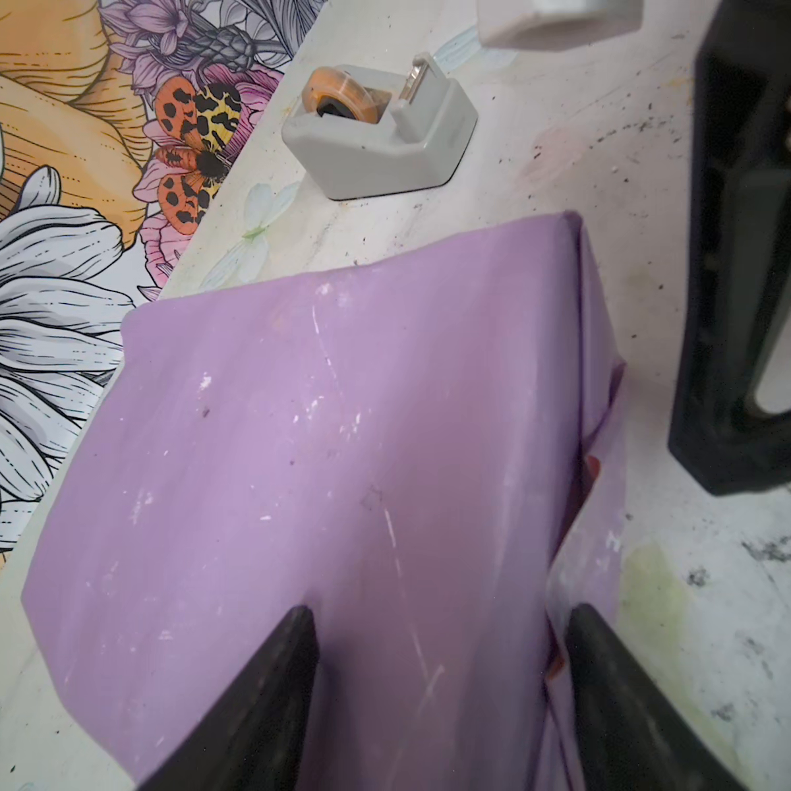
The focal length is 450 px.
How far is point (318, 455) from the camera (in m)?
0.119
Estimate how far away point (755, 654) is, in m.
0.114
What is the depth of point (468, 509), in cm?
9.0
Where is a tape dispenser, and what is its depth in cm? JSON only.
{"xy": [378, 130], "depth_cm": 25.4}
